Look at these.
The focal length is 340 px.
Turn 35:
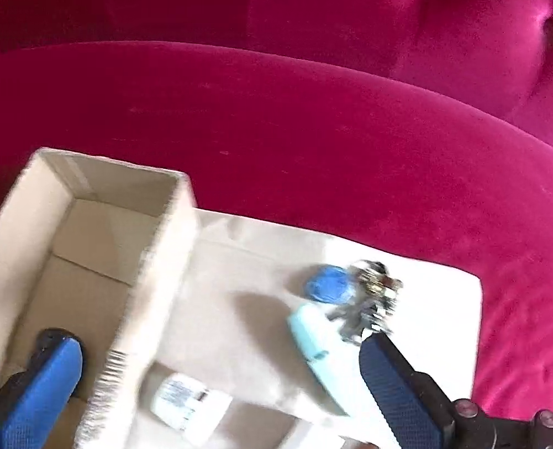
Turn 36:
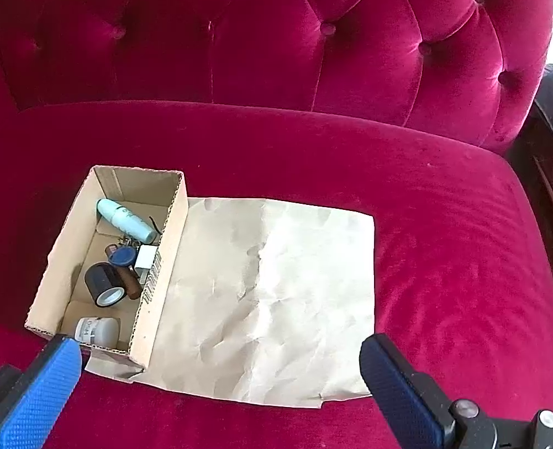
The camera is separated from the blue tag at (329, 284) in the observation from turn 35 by 23 centimeters.
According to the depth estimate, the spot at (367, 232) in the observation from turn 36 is 44 centimeters from the camera.
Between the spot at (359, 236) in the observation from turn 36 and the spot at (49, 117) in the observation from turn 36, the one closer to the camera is the spot at (359, 236) in the observation from turn 36.
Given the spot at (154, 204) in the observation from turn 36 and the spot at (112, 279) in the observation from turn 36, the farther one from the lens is the spot at (154, 204) in the observation from turn 36.
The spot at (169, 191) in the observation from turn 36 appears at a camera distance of 40 centimeters.
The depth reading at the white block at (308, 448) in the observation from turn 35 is 17 centimeters.
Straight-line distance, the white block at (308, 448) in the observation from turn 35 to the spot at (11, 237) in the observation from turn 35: 24 centimeters.
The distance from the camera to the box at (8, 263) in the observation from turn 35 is 18 centimeters.
